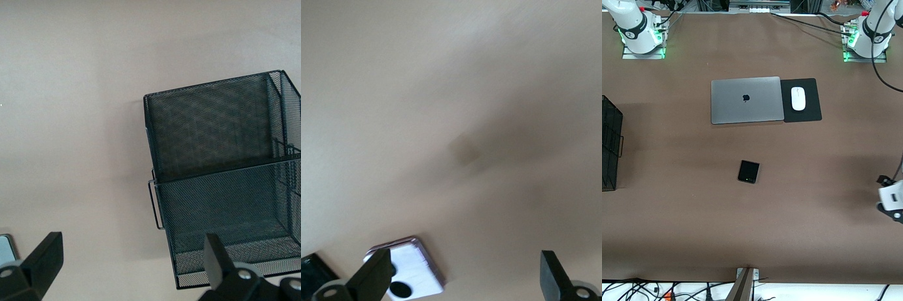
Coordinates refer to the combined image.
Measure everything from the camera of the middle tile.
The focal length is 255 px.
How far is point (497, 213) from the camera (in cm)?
28.7
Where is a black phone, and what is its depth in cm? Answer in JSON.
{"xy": [303, 275], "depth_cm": 34.0}
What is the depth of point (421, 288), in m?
0.32
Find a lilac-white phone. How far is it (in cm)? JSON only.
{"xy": [410, 268], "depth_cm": 31.1}
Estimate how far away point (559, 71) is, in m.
0.22
